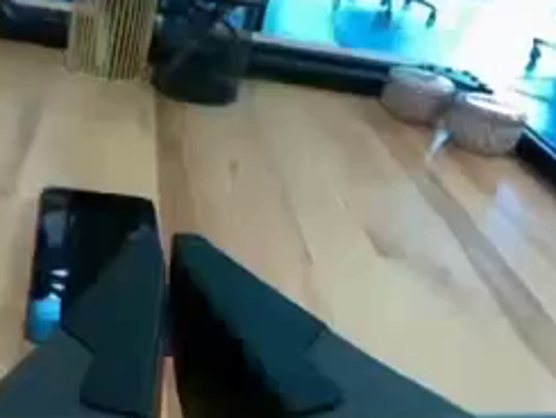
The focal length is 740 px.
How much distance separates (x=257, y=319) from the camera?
7.9 cm

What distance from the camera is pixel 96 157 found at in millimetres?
520

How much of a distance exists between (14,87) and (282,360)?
1.925 feet

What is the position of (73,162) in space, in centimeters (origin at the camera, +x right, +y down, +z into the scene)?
(-14.5, -3.2, 50.7)

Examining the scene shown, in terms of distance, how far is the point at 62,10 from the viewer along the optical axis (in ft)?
2.45

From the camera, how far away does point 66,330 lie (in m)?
0.07

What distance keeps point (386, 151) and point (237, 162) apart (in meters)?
0.16

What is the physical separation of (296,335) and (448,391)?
1.103 feet

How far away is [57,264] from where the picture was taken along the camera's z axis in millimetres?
388

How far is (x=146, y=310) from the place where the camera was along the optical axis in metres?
0.08

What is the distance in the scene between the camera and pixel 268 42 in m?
0.79

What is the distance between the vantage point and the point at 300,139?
0.65m

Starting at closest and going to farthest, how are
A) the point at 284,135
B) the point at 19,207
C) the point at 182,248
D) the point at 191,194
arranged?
the point at 182,248, the point at 19,207, the point at 191,194, the point at 284,135

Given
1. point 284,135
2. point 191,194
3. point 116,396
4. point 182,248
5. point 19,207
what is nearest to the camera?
point 116,396

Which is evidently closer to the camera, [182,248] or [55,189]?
[182,248]

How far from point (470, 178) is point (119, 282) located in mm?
601

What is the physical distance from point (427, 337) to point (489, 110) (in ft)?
1.13

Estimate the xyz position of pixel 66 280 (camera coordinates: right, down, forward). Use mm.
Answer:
(-111, 38, 378)

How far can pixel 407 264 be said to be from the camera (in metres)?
0.50

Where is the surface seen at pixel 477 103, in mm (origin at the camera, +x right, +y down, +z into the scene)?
(178, -99, 729)

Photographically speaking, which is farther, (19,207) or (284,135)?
(284,135)

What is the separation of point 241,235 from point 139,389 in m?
0.41
